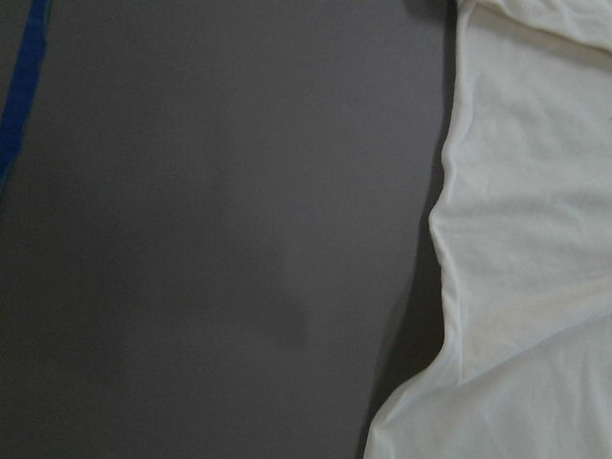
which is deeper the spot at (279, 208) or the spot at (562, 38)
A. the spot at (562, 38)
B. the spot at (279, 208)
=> A. the spot at (562, 38)
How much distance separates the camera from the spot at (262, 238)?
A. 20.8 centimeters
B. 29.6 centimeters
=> A. 20.8 centimeters
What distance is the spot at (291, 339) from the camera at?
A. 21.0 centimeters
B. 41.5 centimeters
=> A. 21.0 centimeters
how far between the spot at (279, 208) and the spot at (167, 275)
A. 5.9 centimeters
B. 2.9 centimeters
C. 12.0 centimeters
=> A. 5.9 centimeters
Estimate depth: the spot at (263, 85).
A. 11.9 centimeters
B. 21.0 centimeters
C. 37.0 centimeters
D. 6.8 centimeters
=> B. 21.0 centimeters
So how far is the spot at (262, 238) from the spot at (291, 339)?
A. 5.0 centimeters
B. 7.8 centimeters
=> A. 5.0 centimeters
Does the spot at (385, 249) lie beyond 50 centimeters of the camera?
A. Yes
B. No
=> B. No
